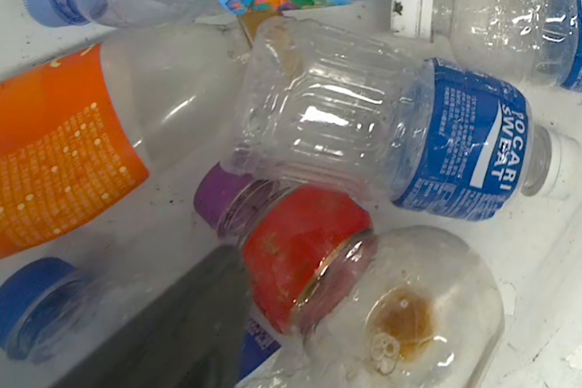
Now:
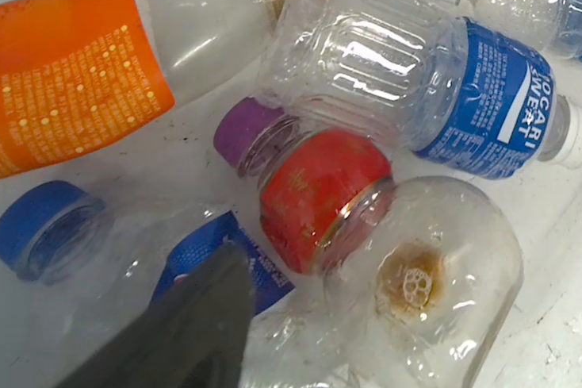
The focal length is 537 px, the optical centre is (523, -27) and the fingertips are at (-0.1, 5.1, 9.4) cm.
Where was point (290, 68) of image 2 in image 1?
[249, 137]
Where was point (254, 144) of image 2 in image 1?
[232, 205]
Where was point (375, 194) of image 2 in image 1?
[356, 244]
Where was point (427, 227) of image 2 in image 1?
[401, 283]
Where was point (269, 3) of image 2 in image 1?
[238, 63]
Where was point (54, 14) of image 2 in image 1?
[28, 96]
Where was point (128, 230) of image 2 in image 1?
[111, 304]
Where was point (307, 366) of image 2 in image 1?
out of view
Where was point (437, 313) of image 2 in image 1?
[416, 369]
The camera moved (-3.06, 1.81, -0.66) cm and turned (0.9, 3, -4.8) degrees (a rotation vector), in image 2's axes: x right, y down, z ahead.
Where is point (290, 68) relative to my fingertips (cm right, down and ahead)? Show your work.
Same point in image 1: (249, 137)
Lens distortion: small
Without the rotation = (249, 137) rotated by (-0.9, -3, 4.8) degrees = (197, 126)
Shift in x = 197 - 290 = -93 px
Pixels from centre = 197 - 523 = -326 px
Depth = (focal length * move right - pixels from centre * move ahead) / shift = (537 * (-3.06) - (-326) * (-0.66)) / (-93) = (-1643.22 - 215.16) / (-93) = -1858.38 / (-93) = 20.0 cm
Right of the camera ≈ -8.7 cm
Down from the camera ≈ 3.3 cm
From the fingertips = (right, down, depth) - fingertips = (-8.7, 3.3, 20.0) - (-0.1, 5.1, 9.4) = (-8.6, -1.8, 10.6) cm
Would the fingertips close on that exact spot? no
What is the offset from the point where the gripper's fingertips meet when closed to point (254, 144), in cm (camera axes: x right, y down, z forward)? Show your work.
Same point in image 1: (232, 205)
Lens distortion: small
Without the rotation = (232, 205) rotated by (-0.9, -3, 4.8) degrees = (173, 195)
Shift in x = 173 - 254 = -81 px
Pixels from centre = 173 - 523 = -350 px
Depth = (focal length * move right - pixels from centre * move ahead) / shift = (537 * (-3.06) - (-350) * (-0.66)) / (-81) = (-1643.22 - 231) / (-81) = -1874.22 / (-81) = 23.1 cm
Right of the camera ≈ -11.6 cm
Down from the camera ≈ 6.9 cm
From the fingertips = (right, down, depth) - fingertips = (-11.6, 6.9, 23.1) - (-0.1, 5.1, 9.4) = (-11.5, 1.8, 13.7) cm
Would the fingertips close on that exact spot? no
